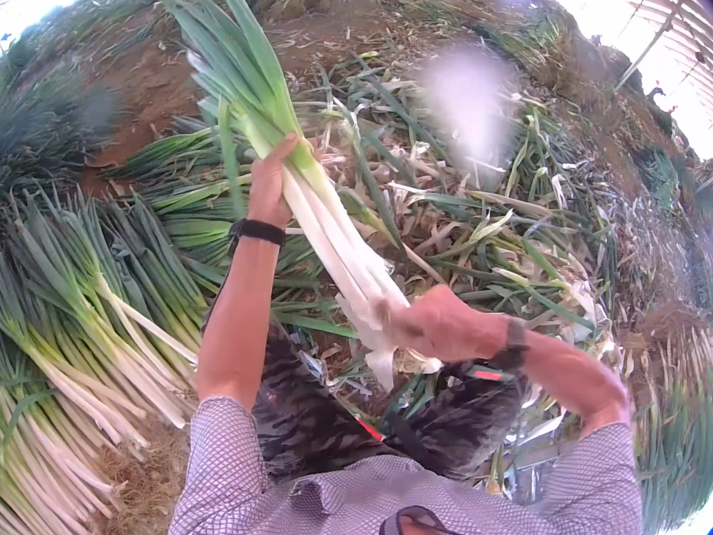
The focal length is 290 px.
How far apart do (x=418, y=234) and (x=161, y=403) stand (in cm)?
90.6

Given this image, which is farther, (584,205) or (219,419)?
(584,205)

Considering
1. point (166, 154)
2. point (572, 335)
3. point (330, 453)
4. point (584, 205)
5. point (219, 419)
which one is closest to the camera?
point (219, 419)

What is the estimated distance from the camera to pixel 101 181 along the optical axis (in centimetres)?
79.5

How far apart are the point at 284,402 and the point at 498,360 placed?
30.6 cm

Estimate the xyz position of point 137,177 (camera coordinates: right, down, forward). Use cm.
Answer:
(-85.5, -35.9, 85.9)

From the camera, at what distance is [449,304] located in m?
0.31

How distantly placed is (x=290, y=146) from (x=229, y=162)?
177mm

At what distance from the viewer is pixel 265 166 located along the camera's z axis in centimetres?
34.3

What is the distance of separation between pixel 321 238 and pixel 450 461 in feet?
1.51

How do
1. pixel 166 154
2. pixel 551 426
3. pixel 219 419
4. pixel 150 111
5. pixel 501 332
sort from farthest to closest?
pixel 150 111, pixel 166 154, pixel 551 426, pixel 501 332, pixel 219 419

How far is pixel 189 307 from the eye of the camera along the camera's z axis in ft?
2.46

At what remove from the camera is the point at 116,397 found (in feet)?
1.54

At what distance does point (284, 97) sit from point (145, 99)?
131.3cm

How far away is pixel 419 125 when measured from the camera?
1150mm

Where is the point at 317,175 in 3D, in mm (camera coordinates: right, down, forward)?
(-52, -126, 380)

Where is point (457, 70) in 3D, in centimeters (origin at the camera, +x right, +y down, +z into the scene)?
(68.1, -129.7, 151.4)

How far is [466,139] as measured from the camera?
3.809 ft

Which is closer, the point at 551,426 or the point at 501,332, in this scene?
the point at 501,332

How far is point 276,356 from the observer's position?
0.41 meters

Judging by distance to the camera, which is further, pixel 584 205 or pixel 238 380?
pixel 584 205

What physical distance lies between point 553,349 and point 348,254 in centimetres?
28.1

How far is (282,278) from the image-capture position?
0.86 meters
